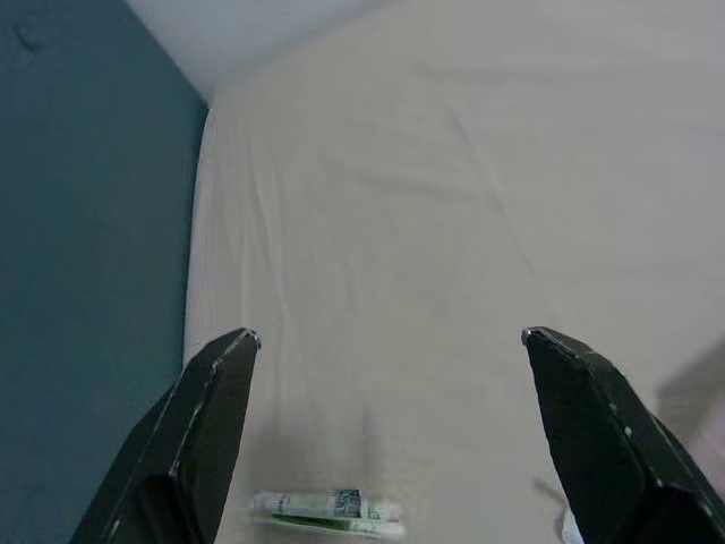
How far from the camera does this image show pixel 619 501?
0.237 feet

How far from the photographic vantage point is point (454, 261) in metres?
0.455

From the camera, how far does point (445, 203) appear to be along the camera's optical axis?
49.3 centimetres

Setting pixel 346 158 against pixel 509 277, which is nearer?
pixel 509 277

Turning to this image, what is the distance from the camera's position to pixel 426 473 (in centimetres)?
36.2

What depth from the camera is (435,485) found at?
1.165 feet

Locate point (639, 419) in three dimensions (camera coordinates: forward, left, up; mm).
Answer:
(75, -45, -25)

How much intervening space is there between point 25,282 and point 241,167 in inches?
13.36

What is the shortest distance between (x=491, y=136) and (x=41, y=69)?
0.455 m

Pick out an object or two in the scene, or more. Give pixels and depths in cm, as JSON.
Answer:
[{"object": "small tube", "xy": [326, 508], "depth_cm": 37.5}]

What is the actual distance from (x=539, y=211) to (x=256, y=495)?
0.371 m

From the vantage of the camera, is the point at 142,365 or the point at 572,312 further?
the point at 142,365

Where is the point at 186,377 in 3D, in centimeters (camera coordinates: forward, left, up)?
(8.4, 3.3, -2.0)

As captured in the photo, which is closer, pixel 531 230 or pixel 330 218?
pixel 531 230

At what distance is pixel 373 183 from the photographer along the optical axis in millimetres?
545

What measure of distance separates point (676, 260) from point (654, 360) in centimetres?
9.4

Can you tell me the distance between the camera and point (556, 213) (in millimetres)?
443

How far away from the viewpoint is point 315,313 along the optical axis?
481 millimetres
